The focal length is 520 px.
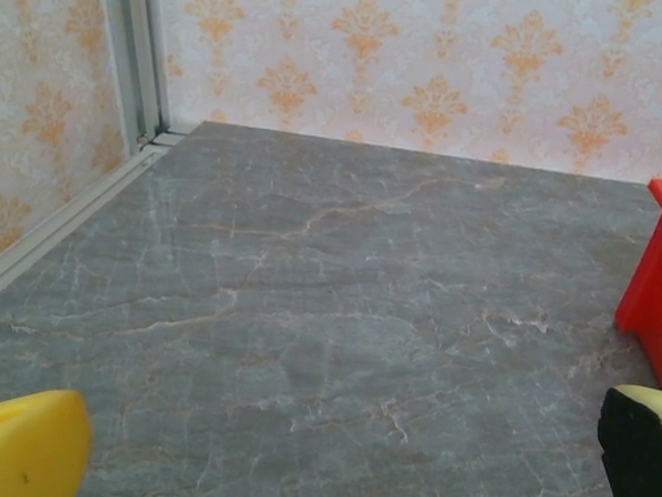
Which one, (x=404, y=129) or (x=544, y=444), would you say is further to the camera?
(x=404, y=129)

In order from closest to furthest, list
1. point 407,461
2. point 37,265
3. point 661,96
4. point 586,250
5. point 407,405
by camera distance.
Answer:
point 407,461, point 407,405, point 37,265, point 586,250, point 661,96

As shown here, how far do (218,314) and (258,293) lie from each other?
0.090 ft

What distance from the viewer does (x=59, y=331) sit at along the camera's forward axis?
0.270m

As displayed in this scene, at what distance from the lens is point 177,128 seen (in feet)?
1.751

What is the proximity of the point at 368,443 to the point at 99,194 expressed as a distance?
0.279 meters

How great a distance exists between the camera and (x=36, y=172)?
1.359 feet

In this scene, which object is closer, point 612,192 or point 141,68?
point 612,192

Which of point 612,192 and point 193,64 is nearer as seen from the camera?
point 612,192

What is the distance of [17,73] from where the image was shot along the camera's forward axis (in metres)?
0.378

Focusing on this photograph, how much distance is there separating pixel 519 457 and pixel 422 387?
51 mm

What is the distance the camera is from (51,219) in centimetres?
36.9

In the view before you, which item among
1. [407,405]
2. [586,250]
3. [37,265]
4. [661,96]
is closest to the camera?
[407,405]

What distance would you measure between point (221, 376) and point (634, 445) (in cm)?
20.0

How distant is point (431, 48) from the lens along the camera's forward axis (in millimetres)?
456

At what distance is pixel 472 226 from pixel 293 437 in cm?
21.4

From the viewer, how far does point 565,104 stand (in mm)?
457

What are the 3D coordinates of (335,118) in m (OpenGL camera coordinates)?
(0.005, 0.128, -0.509)

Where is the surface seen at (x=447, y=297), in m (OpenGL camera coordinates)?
(0.069, -0.028, -0.310)

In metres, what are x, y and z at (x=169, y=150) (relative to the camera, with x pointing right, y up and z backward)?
(-0.141, 0.086, -0.453)

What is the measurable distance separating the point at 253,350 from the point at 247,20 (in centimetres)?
34.1

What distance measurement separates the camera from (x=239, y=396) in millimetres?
243

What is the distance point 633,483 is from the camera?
8.4 centimetres
